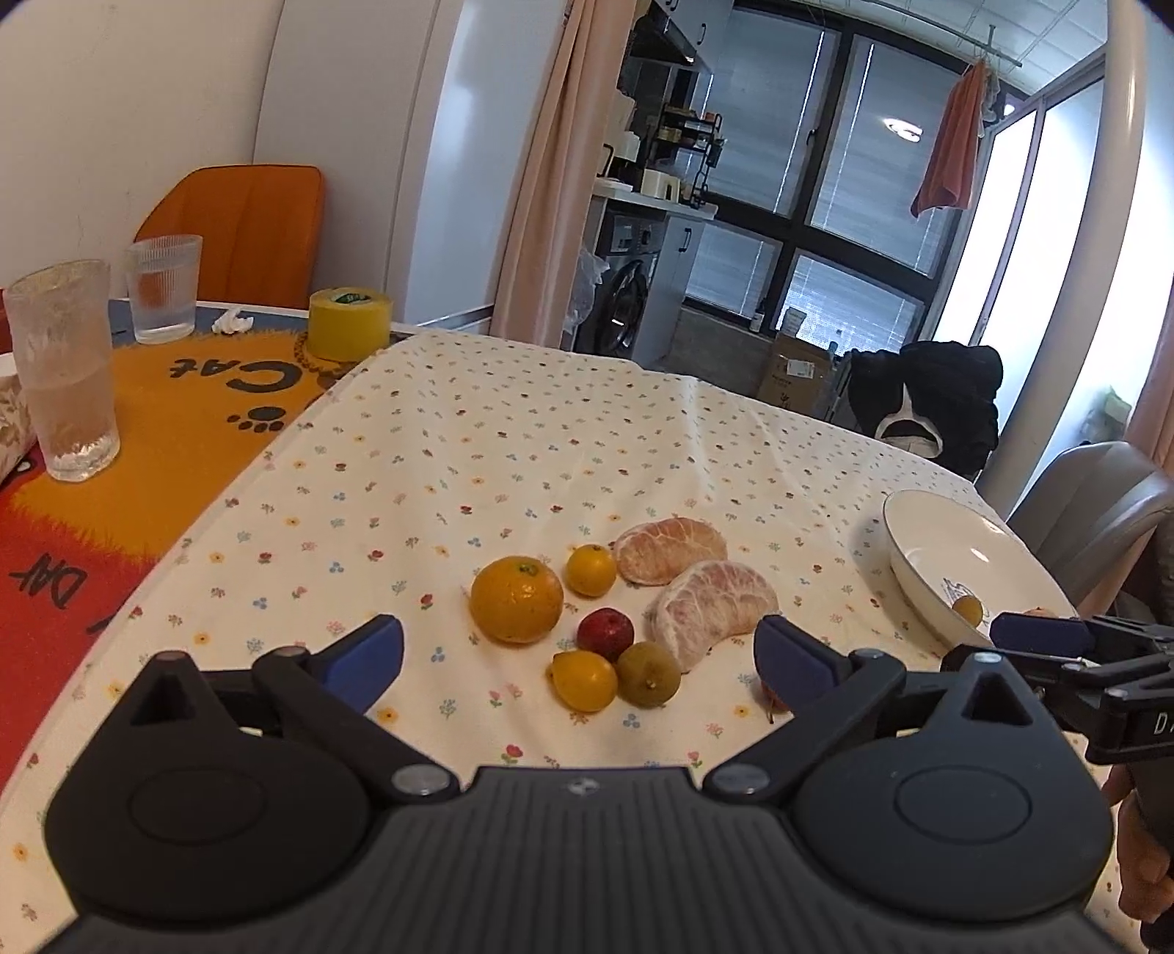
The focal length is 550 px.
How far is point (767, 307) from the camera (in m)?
2.64
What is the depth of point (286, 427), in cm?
31.4
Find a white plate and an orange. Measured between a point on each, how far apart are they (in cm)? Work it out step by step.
White plate: at (947, 551), depth ≈ 37.9 cm
Orange: at (515, 597), depth ≈ 22.0 cm
Gap in the image plane ≈ 33.1 cm
Depth gap = 37.9 − 22.0 = 15.9 cm
Straight-line distance = √(gap in the image plane² + depth gap²) = √(33.1² + 15.9²) = 36.7 cm
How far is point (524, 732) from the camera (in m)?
0.19
